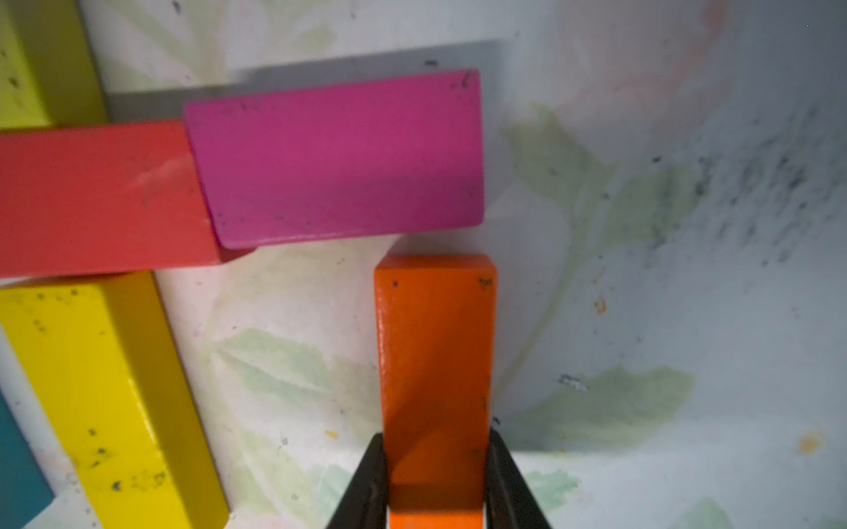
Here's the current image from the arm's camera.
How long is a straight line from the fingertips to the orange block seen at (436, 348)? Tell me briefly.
The Euclidean distance from the gripper fingertips to the orange block seen at (436, 348) is 0.043m.
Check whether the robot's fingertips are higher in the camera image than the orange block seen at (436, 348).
No.
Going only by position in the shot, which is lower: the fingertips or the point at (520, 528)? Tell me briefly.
In the shot, the point at (520, 528) appears lower than the fingertips.
